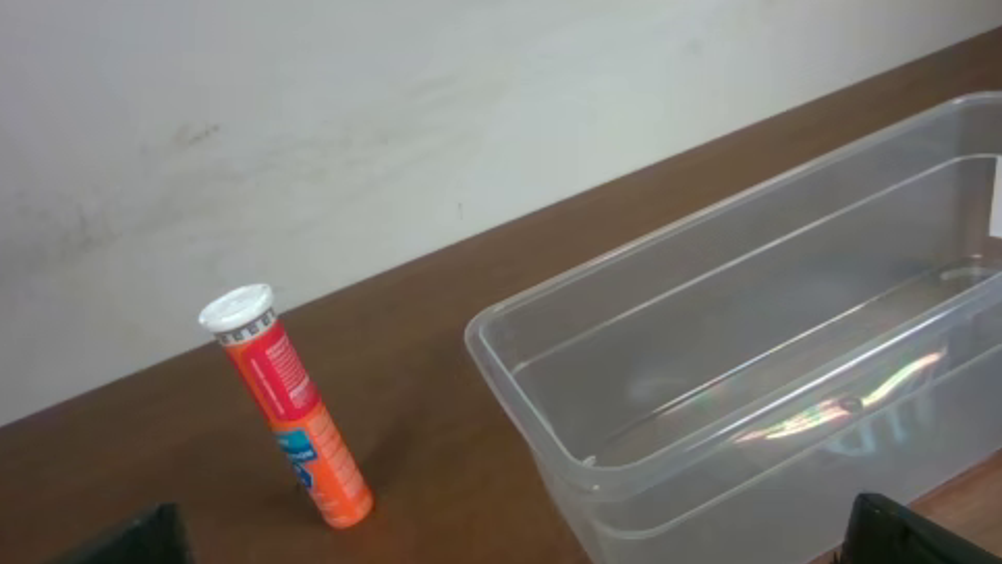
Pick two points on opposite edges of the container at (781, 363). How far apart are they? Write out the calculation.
Real size ≈ 15.5 cm
Opposite edges: (781, 176), (950, 476)
Size in pixels = sqrt((950 - 781)^2 + (476 - 176)^2) = 344 px
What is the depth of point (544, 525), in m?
0.320
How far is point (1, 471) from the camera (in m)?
0.510
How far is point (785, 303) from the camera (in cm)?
37.1
